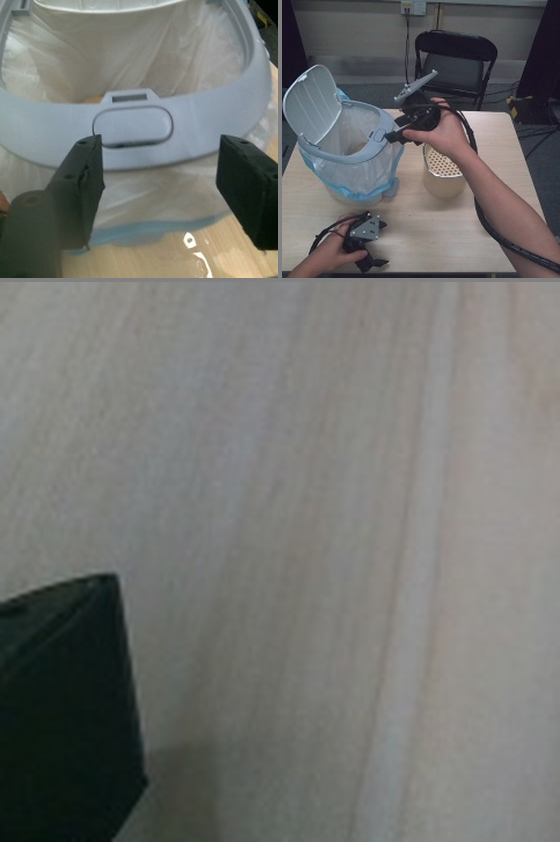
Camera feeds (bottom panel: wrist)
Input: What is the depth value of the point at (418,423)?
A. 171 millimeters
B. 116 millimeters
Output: B
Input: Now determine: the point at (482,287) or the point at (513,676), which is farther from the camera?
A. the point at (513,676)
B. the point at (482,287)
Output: B
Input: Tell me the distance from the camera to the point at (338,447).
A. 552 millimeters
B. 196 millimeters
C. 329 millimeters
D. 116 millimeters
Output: D
